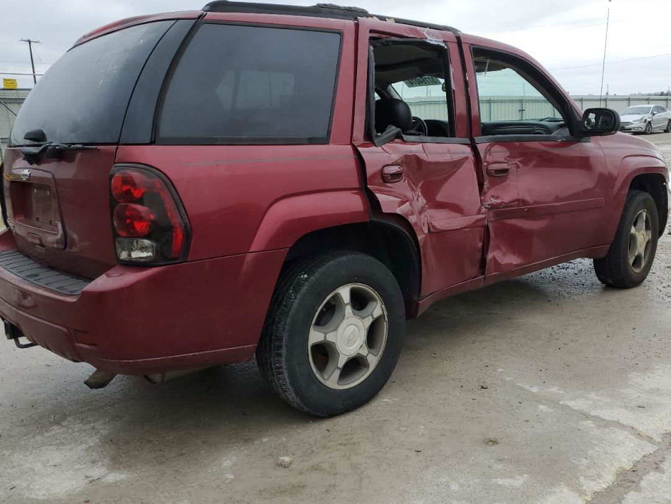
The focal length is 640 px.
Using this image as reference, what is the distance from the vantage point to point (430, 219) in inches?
130

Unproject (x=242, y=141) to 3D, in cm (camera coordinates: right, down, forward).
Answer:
(-38, -45, 262)

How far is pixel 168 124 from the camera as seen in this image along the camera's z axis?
2464 mm

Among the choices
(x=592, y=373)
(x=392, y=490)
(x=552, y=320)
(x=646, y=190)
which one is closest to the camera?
(x=392, y=490)

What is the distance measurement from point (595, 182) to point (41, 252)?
3.54m

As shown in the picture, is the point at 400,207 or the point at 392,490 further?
the point at 400,207

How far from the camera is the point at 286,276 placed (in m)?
2.85

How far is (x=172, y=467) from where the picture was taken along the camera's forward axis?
2708 mm

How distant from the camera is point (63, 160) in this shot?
265cm

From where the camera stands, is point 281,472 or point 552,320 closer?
point 281,472

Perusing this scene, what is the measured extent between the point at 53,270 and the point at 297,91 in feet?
4.48

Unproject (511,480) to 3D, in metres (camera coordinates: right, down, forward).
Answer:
(0.69, 0.89, 2.48)

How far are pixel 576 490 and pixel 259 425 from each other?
143cm

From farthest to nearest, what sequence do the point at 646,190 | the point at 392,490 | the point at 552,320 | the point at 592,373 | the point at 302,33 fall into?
the point at 646,190 > the point at 552,320 > the point at 592,373 > the point at 302,33 > the point at 392,490

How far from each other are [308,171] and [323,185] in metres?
0.10

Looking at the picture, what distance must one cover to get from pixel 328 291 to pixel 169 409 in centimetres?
110

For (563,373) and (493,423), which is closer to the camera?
(493,423)

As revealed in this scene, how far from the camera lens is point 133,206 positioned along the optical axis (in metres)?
2.38

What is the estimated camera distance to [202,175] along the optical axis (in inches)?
96.9

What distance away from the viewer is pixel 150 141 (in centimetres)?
242

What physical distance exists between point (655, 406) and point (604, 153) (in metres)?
2.10

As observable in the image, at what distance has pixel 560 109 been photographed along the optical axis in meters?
4.35

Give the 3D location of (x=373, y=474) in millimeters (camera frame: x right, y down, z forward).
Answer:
(153, 894, 2575)
